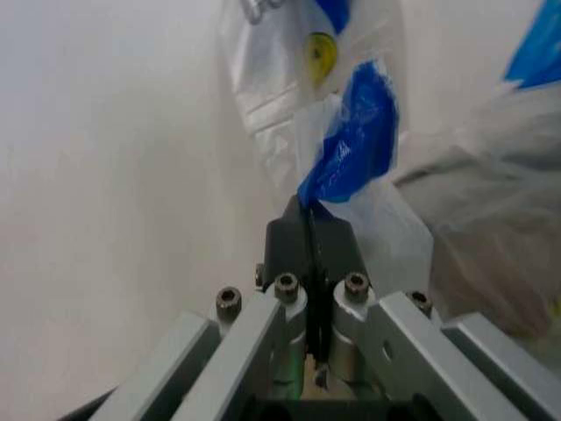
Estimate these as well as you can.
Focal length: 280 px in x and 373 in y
depth gap the surface at (x=177, y=96) vs the surface at (x=276, y=94)	2.3 in
the surface at (x=153, y=167) to the surface at (x=276, y=94) straight line	8.5 in
distance from camera to the surface at (x=398, y=42)	18.5 in
deeper object, the surface at (x=120, y=296) vs the surface at (x=177, y=107)	the surface at (x=120, y=296)
